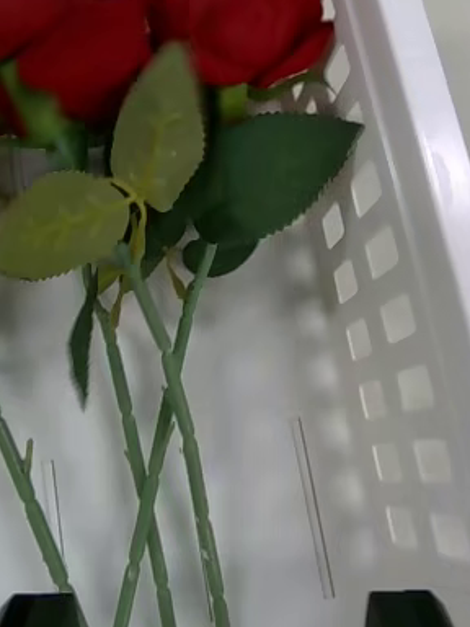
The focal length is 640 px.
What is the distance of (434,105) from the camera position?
0.21 m

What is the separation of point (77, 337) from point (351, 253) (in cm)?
12.1

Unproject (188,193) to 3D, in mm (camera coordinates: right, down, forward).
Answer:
(-18, -45, 240)

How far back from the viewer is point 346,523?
277mm

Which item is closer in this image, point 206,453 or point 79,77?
point 79,77

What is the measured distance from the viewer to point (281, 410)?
0.936 feet

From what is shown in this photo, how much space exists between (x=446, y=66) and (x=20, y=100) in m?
0.23

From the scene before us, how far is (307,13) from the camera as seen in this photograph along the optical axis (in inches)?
9.50

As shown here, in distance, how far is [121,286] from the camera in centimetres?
27.2

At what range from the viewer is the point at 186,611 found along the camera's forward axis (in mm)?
262

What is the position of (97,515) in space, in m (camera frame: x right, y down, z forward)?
(-0.057, 0.084, 0.267)

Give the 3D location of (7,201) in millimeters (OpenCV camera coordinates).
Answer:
(-105, -52, 290)

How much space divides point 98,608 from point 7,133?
0.640 feet

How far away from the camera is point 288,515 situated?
27.6cm

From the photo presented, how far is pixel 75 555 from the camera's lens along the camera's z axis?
0.26 meters

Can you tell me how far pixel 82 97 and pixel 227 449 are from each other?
15.5 cm

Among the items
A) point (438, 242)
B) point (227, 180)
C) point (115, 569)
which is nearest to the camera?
point (438, 242)

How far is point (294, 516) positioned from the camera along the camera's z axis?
276mm

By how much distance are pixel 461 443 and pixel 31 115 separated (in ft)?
0.61

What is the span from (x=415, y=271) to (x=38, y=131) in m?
0.14

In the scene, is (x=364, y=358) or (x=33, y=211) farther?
(x=364, y=358)

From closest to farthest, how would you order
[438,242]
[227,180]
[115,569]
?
[438,242] → [227,180] → [115,569]

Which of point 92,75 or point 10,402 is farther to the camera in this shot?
point 10,402
